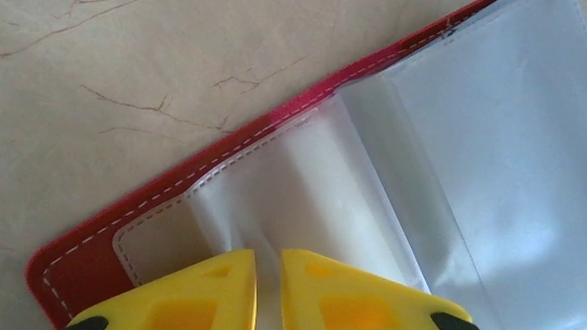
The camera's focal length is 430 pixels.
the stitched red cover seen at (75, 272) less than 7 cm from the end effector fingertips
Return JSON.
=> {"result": true}
